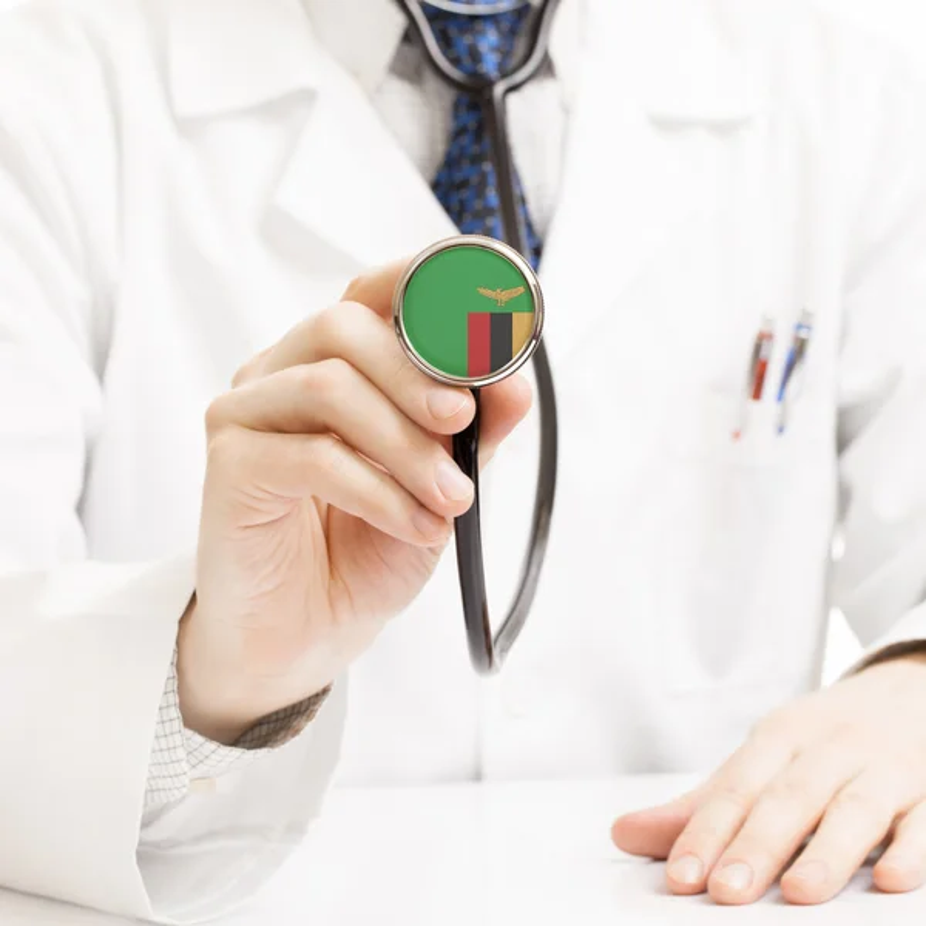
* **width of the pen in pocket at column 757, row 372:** 1.0 cm.
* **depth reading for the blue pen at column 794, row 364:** 95.8 cm.
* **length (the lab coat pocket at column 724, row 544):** 16.6 cm.
